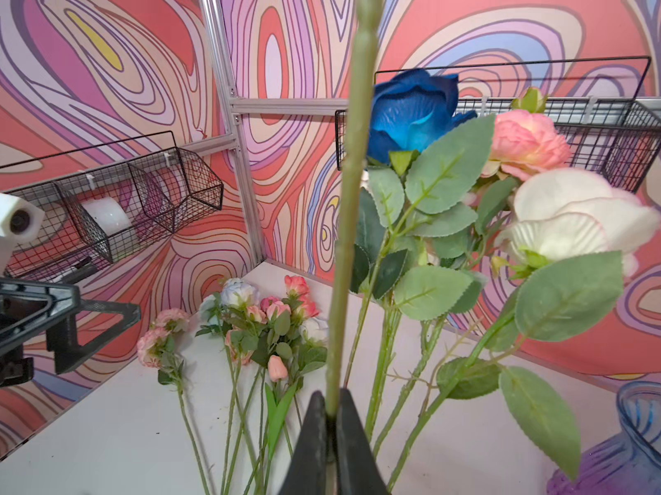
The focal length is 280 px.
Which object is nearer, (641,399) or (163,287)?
(641,399)

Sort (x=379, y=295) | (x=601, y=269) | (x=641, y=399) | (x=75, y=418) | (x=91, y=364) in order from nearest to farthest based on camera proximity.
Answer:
(x=601, y=269) < (x=379, y=295) < (x=641, y=399) < (x=75, y=418) < (x=91, y=364)

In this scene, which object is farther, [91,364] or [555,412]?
[91,364]

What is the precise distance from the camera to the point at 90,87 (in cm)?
51.3

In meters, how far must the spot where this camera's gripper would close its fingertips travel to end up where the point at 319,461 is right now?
0.030

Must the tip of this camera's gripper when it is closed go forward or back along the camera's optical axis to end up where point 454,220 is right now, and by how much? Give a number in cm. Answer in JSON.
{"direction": "forward", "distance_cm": 7.8}

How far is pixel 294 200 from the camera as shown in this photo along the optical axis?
81.2 cm

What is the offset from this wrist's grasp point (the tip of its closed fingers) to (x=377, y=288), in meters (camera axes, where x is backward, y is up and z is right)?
(-0.103, 0.023, 0.036)

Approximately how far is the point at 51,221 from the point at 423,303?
2.138 feet

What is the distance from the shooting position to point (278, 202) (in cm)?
84.8

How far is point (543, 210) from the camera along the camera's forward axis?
0.165 metres

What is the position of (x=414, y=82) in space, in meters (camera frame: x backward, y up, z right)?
(-0.164, 0.091, 0.050)

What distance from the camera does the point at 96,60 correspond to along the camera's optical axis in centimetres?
51.3

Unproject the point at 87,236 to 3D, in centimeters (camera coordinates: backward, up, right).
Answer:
(-50.2, 2.0, -44.5)

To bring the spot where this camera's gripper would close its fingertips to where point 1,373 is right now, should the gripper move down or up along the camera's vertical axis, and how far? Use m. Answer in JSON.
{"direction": "down", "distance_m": 0.037}

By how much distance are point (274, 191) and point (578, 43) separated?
68.9 centimetres

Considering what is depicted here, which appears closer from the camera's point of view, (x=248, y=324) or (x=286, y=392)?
(x=286, y=392)

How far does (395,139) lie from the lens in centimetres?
16.8

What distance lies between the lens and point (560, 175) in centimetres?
16.3

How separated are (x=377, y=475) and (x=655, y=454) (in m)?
0.361

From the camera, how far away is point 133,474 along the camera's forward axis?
445mm

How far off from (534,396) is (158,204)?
73.2 cm

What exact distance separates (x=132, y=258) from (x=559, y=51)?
88.7cm

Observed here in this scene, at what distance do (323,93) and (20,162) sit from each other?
1.861 feet

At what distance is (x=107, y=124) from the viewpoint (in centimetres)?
54.7

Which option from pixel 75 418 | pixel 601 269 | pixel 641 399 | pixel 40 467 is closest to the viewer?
pixel 601 269

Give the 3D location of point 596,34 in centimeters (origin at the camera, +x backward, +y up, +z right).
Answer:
(-38.7, 27.5, 36.6)
